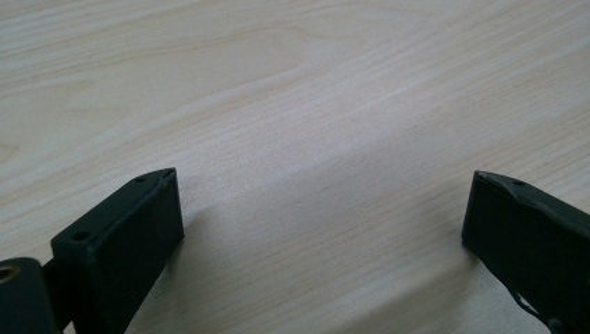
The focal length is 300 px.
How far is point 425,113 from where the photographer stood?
12.1 centimetres

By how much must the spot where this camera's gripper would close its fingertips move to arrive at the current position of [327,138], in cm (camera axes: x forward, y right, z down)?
(0.2, 0.3, -1.8)

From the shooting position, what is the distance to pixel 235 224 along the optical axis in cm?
10.1

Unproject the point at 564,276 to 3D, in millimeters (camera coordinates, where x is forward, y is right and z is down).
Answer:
(61, 54, 22)

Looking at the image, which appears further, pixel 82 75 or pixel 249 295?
pixel 82 75

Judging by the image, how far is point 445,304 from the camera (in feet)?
0.295

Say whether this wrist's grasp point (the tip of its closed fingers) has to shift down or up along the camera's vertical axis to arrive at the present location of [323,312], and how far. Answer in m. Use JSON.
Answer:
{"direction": "down", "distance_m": 0.036}

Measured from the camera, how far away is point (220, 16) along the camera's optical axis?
0.147m

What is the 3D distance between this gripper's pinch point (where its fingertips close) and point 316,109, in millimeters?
32

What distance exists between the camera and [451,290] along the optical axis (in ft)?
0.300

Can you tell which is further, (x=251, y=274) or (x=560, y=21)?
(x=560, y=21)

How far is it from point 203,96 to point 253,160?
0.037 metres

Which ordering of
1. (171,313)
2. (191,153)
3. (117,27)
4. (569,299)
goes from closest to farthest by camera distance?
(569,299) → (171,313) → (191,153) → (117,27)

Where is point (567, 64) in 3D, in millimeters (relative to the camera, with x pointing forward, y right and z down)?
(132, 119, -45)

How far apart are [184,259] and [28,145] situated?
7.9 centimetres

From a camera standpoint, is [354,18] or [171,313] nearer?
[171,313]

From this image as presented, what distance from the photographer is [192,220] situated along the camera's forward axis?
0.102m

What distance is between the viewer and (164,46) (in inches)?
5.44

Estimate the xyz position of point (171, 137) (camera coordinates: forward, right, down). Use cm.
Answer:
(11.6, -4.8, -1.2)

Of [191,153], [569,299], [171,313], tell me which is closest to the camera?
[569,299]

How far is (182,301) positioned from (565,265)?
0.314ft

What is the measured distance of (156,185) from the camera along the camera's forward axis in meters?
0.075

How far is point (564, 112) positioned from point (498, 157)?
0.039 meters

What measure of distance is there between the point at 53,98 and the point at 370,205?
0.135 m

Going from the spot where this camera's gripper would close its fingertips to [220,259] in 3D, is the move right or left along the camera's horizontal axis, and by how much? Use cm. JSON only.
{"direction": "left", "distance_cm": 3.3}

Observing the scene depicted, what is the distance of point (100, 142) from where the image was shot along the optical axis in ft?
0.379

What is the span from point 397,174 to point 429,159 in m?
0.014
